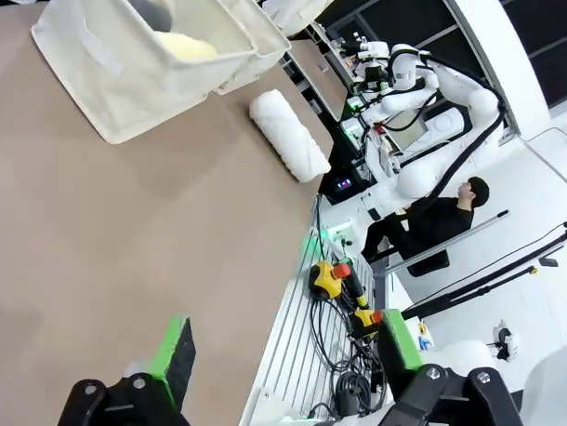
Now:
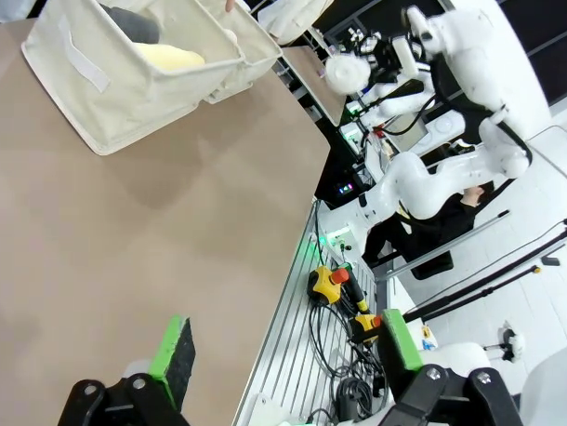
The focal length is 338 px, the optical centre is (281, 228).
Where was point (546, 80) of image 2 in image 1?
[546, 83]
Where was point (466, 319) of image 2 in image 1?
[461, 317]
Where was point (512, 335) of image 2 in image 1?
[508, 334]
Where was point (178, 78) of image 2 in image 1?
[194, 67]
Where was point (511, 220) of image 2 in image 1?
[510, 221]
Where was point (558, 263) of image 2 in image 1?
[556, 264]
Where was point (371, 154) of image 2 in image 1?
[371, 150]
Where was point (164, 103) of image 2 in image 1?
[178, 92]
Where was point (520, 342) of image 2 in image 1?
[516, 342]
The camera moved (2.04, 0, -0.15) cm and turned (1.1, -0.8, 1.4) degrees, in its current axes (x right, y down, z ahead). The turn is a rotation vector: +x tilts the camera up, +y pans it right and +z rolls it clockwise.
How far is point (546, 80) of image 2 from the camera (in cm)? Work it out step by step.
In image 1: (546, 83)
Lens distortion: too large to triangulate
Depth: about 299.5 cm
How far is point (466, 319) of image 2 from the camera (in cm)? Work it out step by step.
In image 1: (461, 317)
Lens distortion: too large to triangulate
Depth: about 233.1 cm
